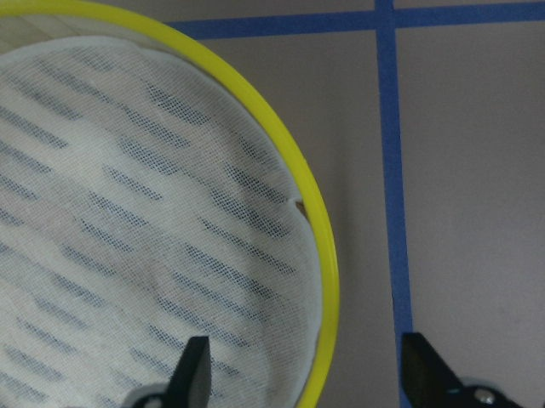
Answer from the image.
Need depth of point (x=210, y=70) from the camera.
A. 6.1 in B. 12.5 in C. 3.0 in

A.

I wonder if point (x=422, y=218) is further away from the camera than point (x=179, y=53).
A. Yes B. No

A.

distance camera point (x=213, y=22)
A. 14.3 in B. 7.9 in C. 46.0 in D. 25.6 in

B.

